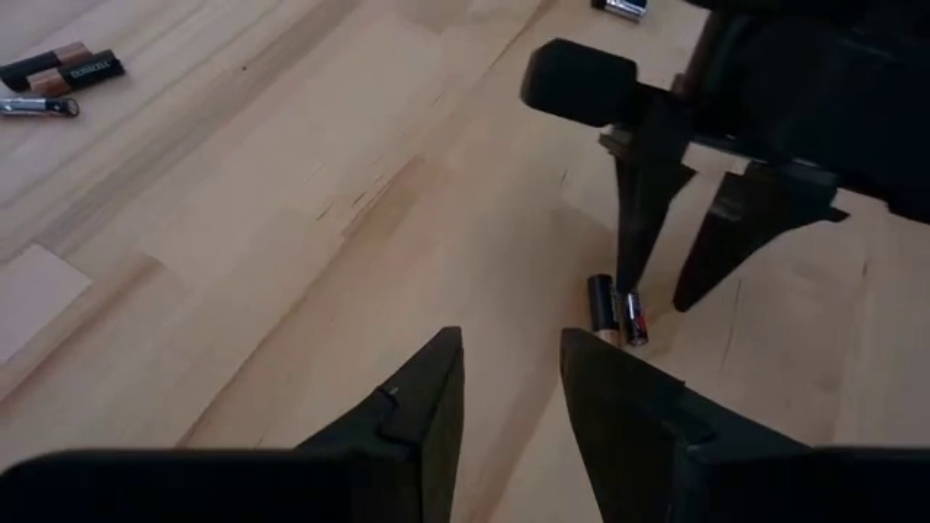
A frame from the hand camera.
Prompt: Is the copper-topped battery at <73, 53> leftward or rightward of the gripper? Return JSON.
Response: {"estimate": "left"}

Prompt: What is the depth gap between the gripper fingertips and the copper-topped battery at <73, 53>, along the approach direction only? (in cm) Return JSON.
Response: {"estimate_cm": 22.3}

